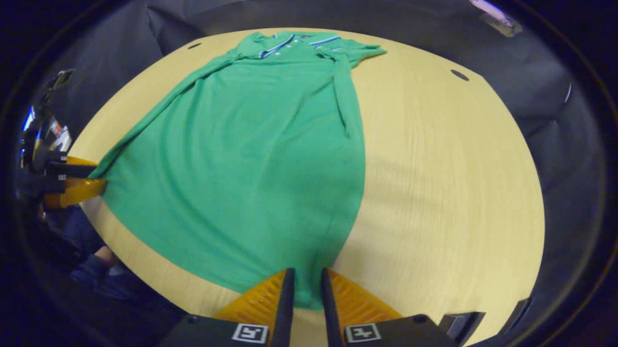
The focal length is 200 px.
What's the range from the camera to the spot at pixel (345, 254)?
Around 13.5 centimetres.
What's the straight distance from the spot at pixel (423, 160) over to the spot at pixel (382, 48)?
Around 35.4 centimetres.
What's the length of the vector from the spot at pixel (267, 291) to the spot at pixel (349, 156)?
Around 14.1 centimetres.
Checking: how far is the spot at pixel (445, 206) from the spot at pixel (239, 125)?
Around 23.4 centimetres.
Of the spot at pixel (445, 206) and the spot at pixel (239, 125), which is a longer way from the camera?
The spot at pixel (239, 125).
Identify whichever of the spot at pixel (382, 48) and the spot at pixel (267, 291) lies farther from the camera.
The spot at pixel (382, 48).
